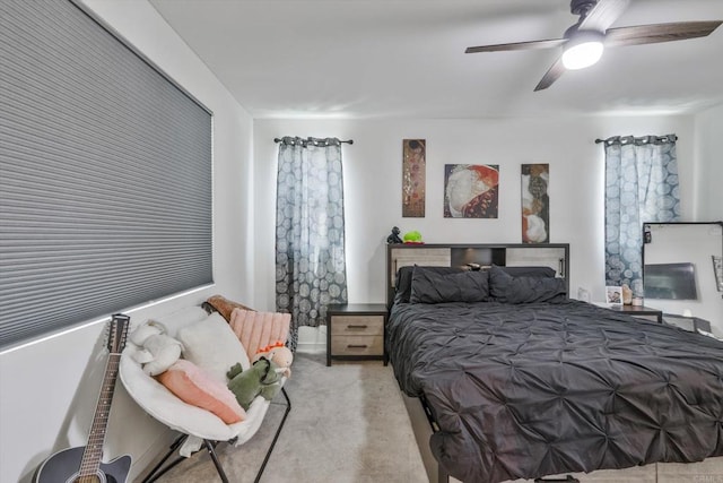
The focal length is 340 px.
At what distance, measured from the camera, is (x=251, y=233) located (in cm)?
382

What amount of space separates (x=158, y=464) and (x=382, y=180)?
3.12 metres

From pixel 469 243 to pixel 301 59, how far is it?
2504 millimetres

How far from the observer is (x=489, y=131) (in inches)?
153

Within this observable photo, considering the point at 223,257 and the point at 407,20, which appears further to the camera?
the point at 223,257

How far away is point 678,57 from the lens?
2.51 metres

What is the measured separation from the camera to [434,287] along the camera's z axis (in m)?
3.22

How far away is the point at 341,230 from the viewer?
377cm

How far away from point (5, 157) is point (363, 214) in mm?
3009

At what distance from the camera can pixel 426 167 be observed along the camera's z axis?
389 cm

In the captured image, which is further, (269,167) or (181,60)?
(269,167)

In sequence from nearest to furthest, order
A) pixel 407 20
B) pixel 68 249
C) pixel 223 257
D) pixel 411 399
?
pixel 68 249 < pixel 407 20 < pixel 411 399 < pixel 223 257

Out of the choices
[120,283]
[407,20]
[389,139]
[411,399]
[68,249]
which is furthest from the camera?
[389,139]

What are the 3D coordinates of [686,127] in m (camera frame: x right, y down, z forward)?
(3.59, -1.26, 3.75)

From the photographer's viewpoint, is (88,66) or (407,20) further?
(407,20)

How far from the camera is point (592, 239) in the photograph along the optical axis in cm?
387

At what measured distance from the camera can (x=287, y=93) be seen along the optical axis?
10.3 ft

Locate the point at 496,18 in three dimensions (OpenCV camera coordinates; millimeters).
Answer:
(810, -1335, 2033)

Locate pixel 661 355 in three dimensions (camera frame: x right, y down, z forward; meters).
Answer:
(1.52, 0.58, 1.72)

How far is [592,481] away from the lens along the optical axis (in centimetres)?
152

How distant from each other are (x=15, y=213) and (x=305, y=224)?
8.63ft

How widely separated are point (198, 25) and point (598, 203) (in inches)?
166

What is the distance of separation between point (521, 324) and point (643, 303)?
2.18 meters
